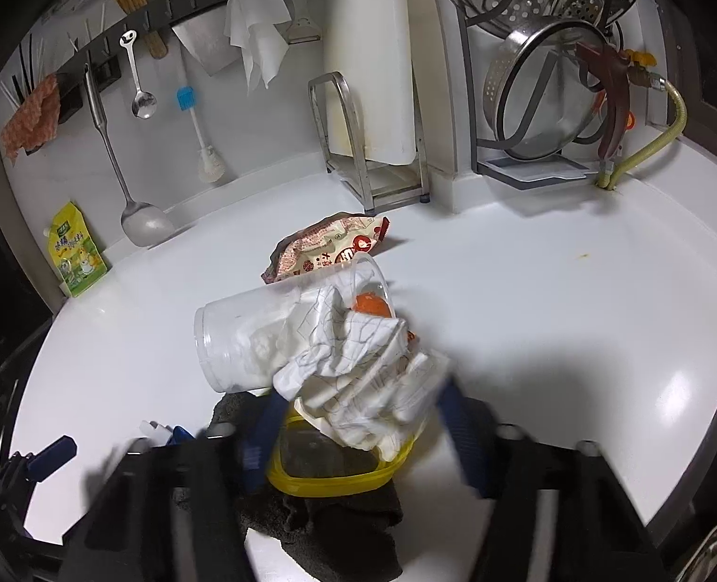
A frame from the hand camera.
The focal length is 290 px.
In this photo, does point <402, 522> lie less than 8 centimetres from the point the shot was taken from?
no
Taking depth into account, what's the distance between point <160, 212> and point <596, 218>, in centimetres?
Roughly 62.9 centimetres in a straight line.
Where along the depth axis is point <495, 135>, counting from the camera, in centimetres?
I'd say 23.3 centimetres.
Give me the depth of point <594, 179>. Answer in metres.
Approximately 0.320 metres.
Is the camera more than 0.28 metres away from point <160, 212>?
yes
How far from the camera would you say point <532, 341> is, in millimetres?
Somewhere near 168 millimetres.
